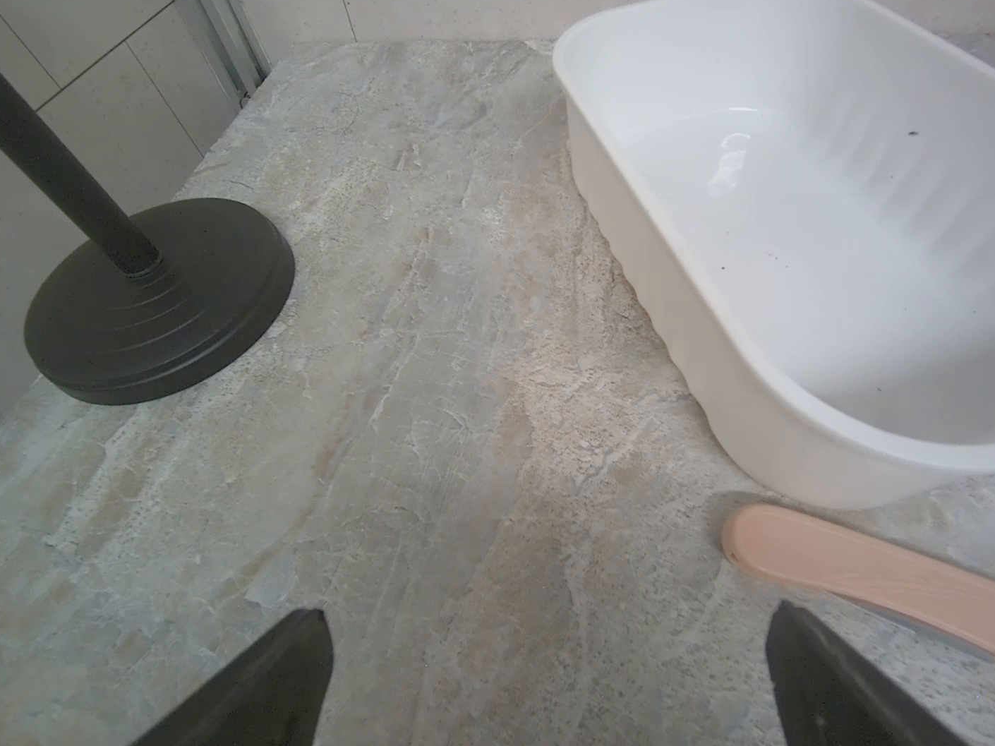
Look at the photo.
How much do the fingers need to go left or right to get in line with the peach-pink knife at pixel (904,593), in mm? Count right as positive.
Answer: +103
